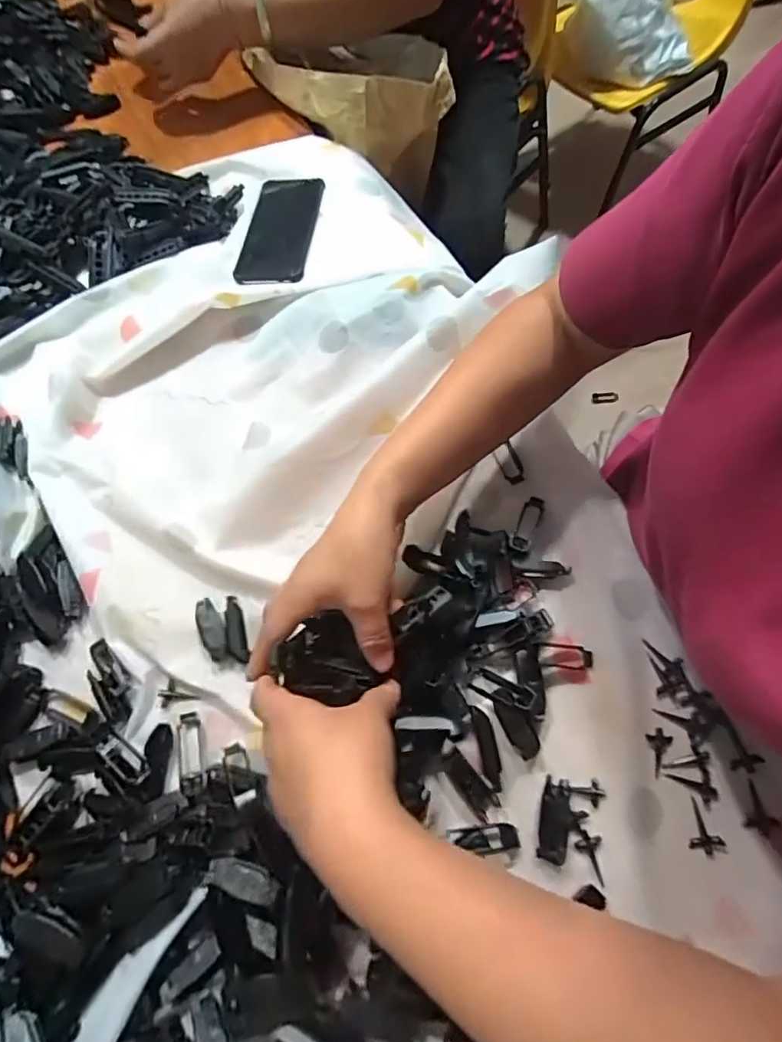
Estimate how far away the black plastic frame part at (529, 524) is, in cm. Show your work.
Edge pixels: (539, 497), (516, 550)
Physical size ≈ 4.8 cm
Size in the image = √((539 - 516)² + (550 - 497)²) = 58 px
Focal length ≈ 530 px
Depth = focal length · physical size / size in the image = 530 · 4.8 / 58 = 43.9 cm
